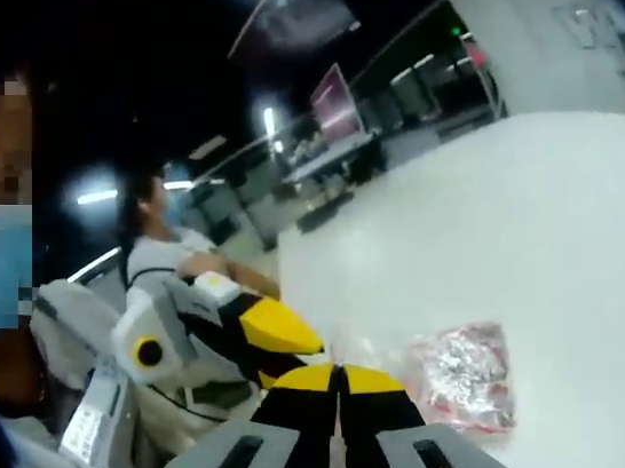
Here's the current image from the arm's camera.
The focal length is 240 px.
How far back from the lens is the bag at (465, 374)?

That's 11 centimetres.

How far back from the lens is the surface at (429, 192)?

That's 41 centimetres.

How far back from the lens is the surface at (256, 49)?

That's 70 centimetres.

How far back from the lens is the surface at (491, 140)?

That's 55 centimetres.

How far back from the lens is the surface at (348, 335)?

That's 20 centimetres.

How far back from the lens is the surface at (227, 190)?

That's 367 centimetres.

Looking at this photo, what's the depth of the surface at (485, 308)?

About 14 centimetres from the camera.

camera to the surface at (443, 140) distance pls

189 centimetres, roughly.

